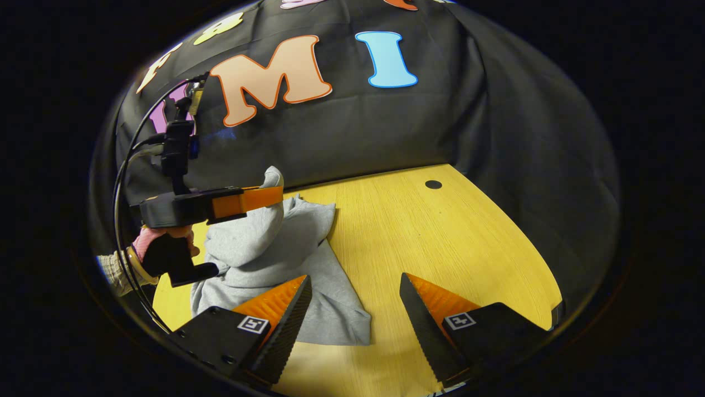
Query: From where the camera stands, is point [321, 265] or point [294, 150] closer?
Result: Point [321, 265].
Query: Give a pixel on a yellow desk, and its distance along the optical axis in cm.
Result: [443, 243], 34cm
Query: How far does the grey garment lie from the point of view of this shot, in cm?
Result: Approx. 34cm.
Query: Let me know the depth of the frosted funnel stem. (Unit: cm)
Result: I can't spot any frosted funnel stem.
Query: Checking: how far is point [236, 151] from my camera right now, in cm?
Result: Approx. 52cm.
